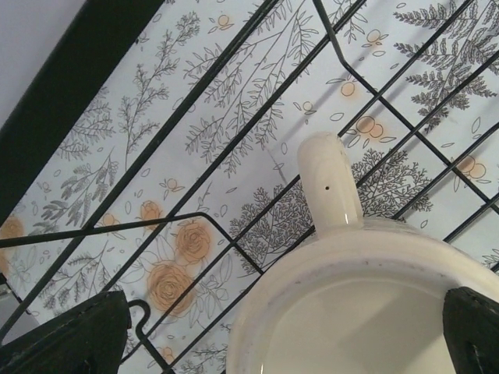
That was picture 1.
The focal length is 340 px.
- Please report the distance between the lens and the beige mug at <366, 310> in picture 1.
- Approximately 102 mm
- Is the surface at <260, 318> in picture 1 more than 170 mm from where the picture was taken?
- No
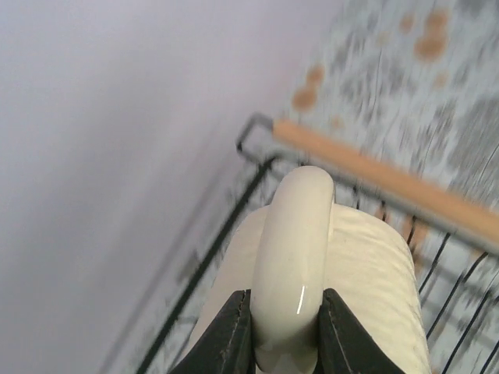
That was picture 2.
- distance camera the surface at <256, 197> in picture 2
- Approximately 495 mm
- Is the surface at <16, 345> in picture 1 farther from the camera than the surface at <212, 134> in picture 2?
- No
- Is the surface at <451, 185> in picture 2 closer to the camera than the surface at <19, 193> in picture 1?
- No
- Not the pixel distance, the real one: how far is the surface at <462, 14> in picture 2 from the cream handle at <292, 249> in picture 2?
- Approximately 482 mm
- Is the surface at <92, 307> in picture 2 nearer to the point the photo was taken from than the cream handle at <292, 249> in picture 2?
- No
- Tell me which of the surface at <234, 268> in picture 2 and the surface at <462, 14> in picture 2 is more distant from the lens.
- The surface at <462, 14> in picture 2
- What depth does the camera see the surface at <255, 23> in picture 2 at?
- Approximately 406 mm
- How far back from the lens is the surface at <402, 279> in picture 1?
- Approximately 93 mm
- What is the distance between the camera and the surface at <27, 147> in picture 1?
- Approximately 87 mm
